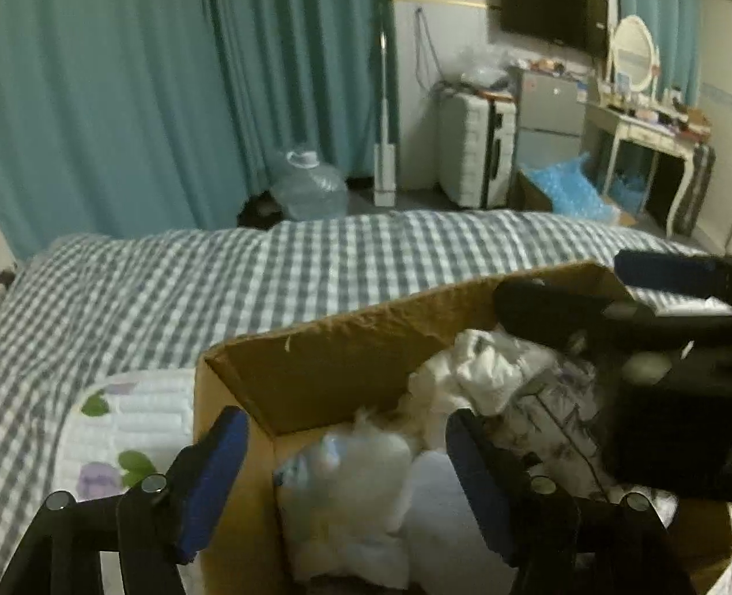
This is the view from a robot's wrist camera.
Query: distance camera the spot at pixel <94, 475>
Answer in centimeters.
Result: 17.4
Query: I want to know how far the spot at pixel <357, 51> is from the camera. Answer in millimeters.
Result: 1590
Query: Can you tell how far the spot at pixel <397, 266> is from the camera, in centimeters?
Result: 33.7
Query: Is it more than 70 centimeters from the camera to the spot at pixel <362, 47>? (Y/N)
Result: Y.
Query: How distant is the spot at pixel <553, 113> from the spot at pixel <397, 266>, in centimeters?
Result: 163.6
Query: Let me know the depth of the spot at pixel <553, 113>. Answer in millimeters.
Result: 1392
